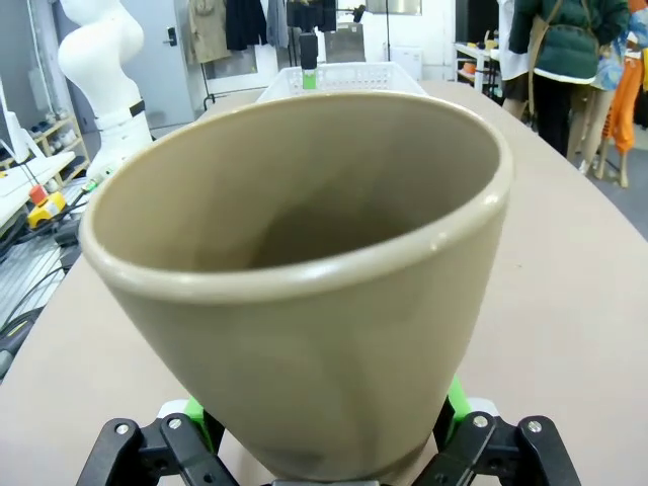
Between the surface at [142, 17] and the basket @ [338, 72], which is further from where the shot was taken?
The surface at [142, 17]
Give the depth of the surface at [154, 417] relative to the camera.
Around 18.9 cm
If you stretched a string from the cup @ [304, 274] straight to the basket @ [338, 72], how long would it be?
Around 66.4 cm
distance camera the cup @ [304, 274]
Around 5.0 cm
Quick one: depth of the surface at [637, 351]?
Around 18.5 cm
